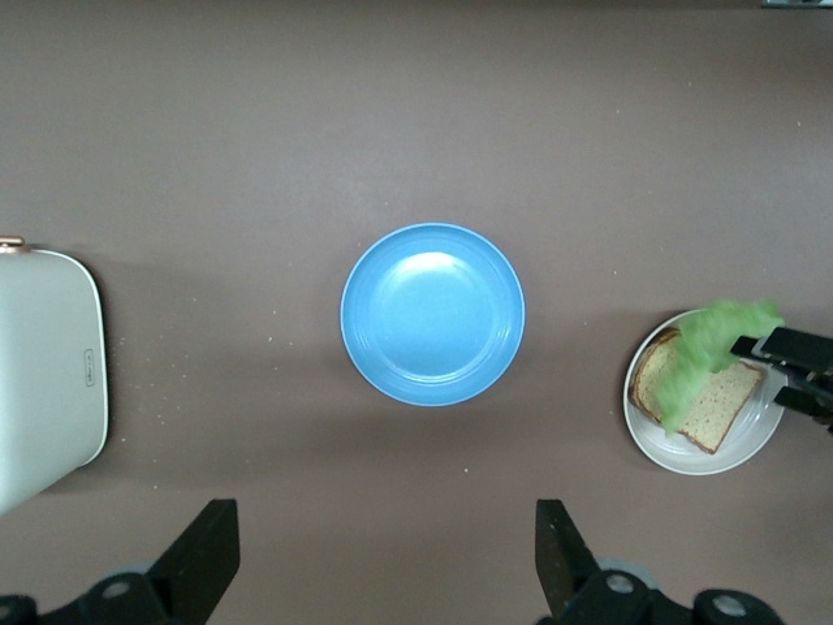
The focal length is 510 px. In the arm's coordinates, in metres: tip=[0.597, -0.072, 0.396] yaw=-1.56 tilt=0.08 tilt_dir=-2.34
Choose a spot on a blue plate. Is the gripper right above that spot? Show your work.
Blue plate: pixel (432, 302)
Where the gripper would land: (390, 322)
Gap right in the image ≈ 0.046 m
Gap up in the image ≈ 0.021 m
Image right, in the arm's axes = (cos(yaw), sin(yaw)) = (cos(-1.56), sin(-1.56)) = (0.011, -1.000)
Image up, in the arm's axes = (-sin(yaw), cos(yaw)) = (1.000, 0.011)
Move = gap right × image right + gap up × image up = 0.046 × (0.011, -1.000) + 0.021 × (1.000, 0.011) = (0.022, -0.046) m
New position = tip + move = (0.597, -0.072) + (0.022, -0.046) = (0.619, -0.118) m
Distance to move = √(0.022² + (-0.046)²) = 0.051 m
Lined up (within 0.02 m)? 0.051 ≥ 0.02, so no
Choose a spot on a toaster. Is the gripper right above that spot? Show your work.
Toaster: pixel (54, 374)
Where the gripper would land: (390, 322)
Gap right in the image ≈ -0.303 m
Gap up in the image ≈ -0.025 m
Image right, in the arm's axes = (cos(yaw), sin(yaw)) = (cos(-1.56), sin(-1.56)) = (0.011, -1.000)
Image up, in the arm's axes = (-sin(yaw), cos(yaw)) = (1.000, 0.011)
Move = gap right × image right + gap up × image up = -0.303 × (0.011, -1.000) + (-0.025) × (1.000, 0.011) = (-0.028, 0.303) m
New position = tip + move = (0.597, -0.072) + (-0.028, 0.303) = (0.569, 0.231) m
Distance to move = √((-0.028)² + 0.303²) = 0.304 m
Lined up (within 0.02 m)? 0.304 ≥ 0.02, so no
